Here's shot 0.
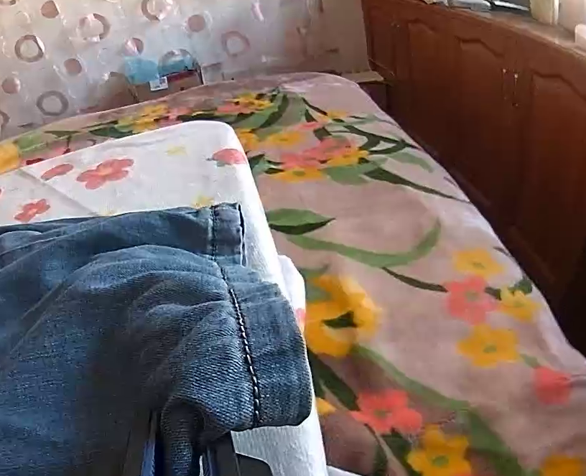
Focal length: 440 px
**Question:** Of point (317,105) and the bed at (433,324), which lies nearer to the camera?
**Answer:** the bed at (433,324)

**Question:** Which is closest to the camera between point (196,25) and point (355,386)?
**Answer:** point (355,386)

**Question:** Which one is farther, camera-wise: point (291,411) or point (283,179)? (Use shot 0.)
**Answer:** point (283,179)

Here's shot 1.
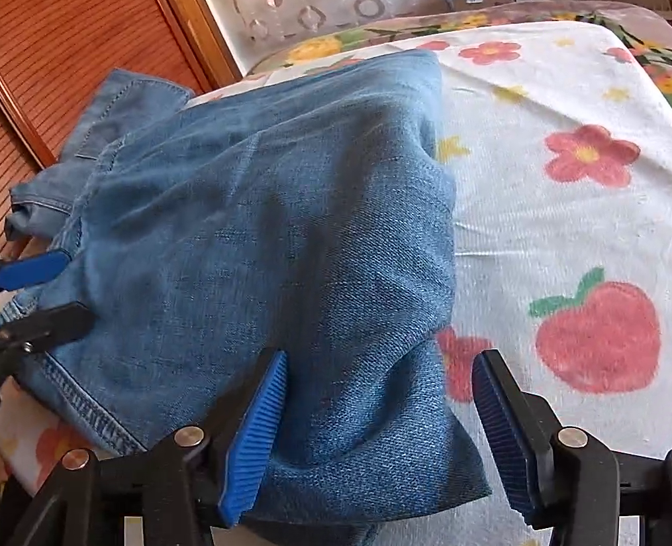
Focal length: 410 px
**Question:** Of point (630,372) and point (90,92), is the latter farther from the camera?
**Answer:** yes

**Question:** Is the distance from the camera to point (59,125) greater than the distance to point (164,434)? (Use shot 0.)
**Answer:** yes

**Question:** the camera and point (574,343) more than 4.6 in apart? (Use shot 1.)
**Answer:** yes

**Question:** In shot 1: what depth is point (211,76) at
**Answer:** 53.4 in

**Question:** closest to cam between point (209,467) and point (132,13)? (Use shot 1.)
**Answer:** point (209,467)

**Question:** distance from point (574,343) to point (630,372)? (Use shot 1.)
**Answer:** 1.1 in

